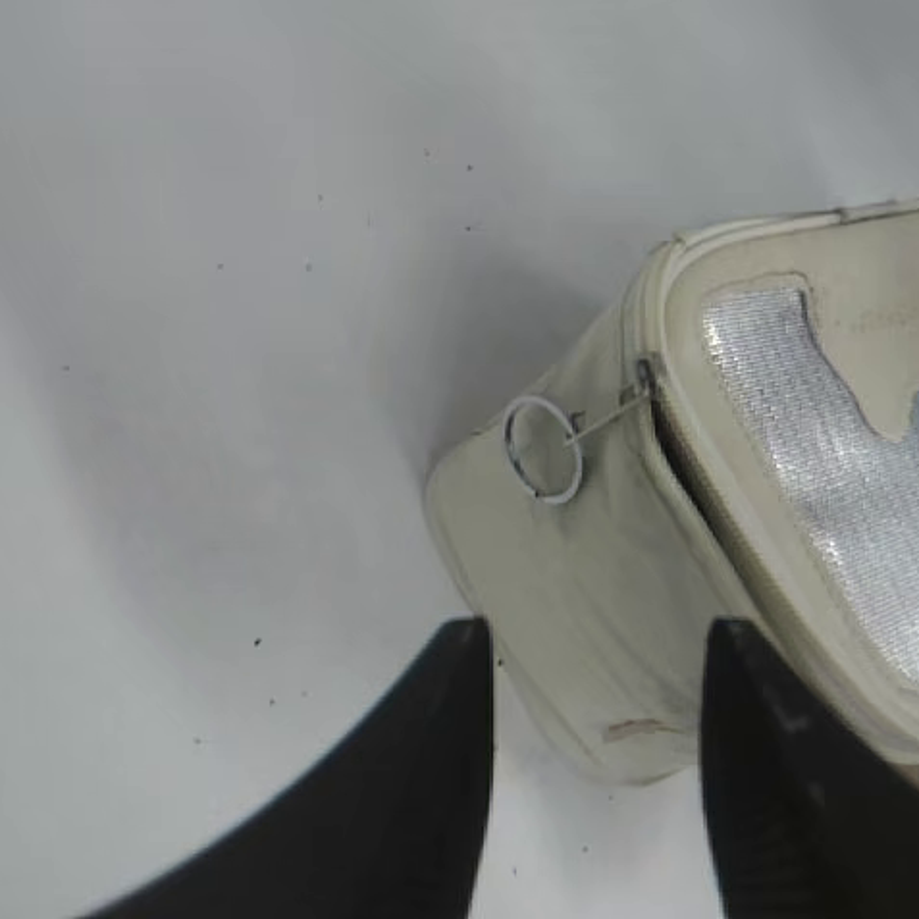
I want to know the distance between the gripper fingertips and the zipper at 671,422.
10.9 cm
